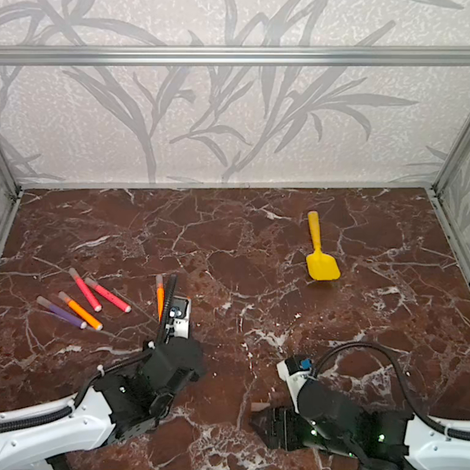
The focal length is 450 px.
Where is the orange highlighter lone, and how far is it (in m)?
(96, 324), 0.965 m
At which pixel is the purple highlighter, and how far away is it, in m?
(43, 302), 1.001 m
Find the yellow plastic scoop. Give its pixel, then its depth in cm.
(321, 266), 106.0 cm
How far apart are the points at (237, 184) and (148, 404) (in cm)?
75.3
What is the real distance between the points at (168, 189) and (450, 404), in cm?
81.6
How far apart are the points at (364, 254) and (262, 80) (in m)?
0.48
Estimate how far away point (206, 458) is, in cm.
80.7
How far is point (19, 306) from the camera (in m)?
1.00
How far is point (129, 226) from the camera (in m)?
1.16
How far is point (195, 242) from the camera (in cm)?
112.3
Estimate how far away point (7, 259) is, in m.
1.09
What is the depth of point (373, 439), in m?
0.63
